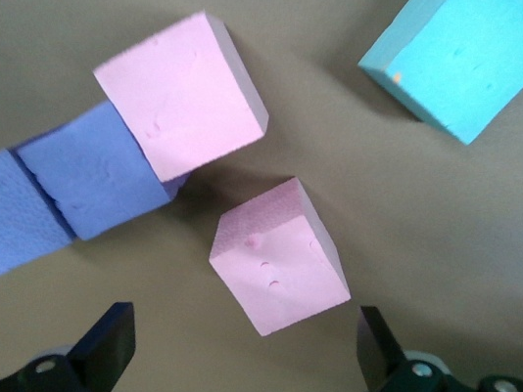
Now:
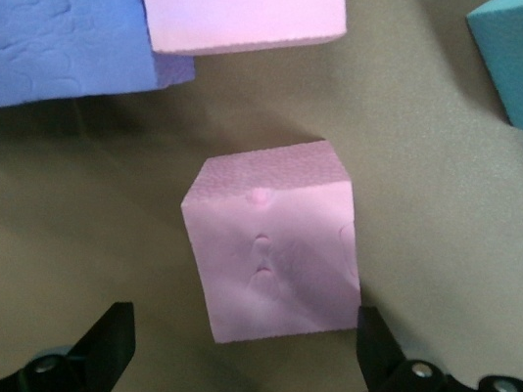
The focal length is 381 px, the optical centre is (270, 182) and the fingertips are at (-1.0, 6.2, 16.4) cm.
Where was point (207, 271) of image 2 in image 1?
[240, 294]
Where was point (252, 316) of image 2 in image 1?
[278, 313]
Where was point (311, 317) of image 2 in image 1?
[315, 302]
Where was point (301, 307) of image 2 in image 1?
[306, 299]
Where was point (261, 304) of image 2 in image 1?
[281, 304]
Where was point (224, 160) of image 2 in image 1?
[232, 214]
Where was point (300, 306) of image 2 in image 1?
[305, 298]
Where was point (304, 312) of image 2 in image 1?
[309, 301]
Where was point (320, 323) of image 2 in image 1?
[323, 304]
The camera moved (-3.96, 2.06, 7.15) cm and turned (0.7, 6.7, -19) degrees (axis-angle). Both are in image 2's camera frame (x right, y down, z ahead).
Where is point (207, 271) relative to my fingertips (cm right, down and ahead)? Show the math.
Match in image 1: (240, 294)
Lens distortion: small
Without the rotation = (240, 294) rotated by (-0.7, -6.7, 19) degrees = (158, 278)
Parallax in x = 158 - 207 = -49 px
Pixels from centre = 158 - 270 = -112 px
Depth = (focal length * move right - pixels from centre * move ahead) / parallax = (381 * (-3.96) - (-112) * 7.15) / (-49) = (-1508.76 - (-800.8)) / (-49) = -707.96 / (-49) = 14.4 cm
Right of the camera = (x - centre x) * depth / focal length = (207 - 270) * 14.4 / 381 = -2.4 cm
Down from the camera = (y - centre y) * depth / focal length = (271 - 182) * 14.4 / 381 = 3.4 cm
Offset = (right, down, depth) - fingertips = (-2.4, 3.4, 14.4) - (-1.0, 6.2, 16.4) = (-1.4, -2.8, -2.0) cm
Between the fingers? no
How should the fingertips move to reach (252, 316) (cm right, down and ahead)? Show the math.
Match in image 1: (278, 313)
Lens distortion: small
Without the rotation = (278, 313) rotated by (-0.7, -6.7, 19) degrees = (189, 308)
Parallax in x = 189 - 252 = -63 px
Pixels from centre = 189 - 270 = -81 px
Depth = (focal length * move right - pixels from centre * move ahead) / parallax = (381 * (-3.96) - (-81) * 7.15) / (-63) = (-1508.76 - (-579.15)) / (-63) = -929.61 / (-63) = 14.8 cm
Right of the camera = (x - centre x) * depth / focal length = (252 - 270) * 14.8 / 381 = -0.7 cm
Down from the camera = (y - centre y) * depth / focal length = (316 - 182) * 14.8 / 381 = 5.2 cm
Offset = (right, down, depth) - fingertips = (-0.7, 5.2, 14.8) - (-1.0, 6.2, 16.4) = (0.3, -1.0, -1.6) cm
Between the fingers? maybe
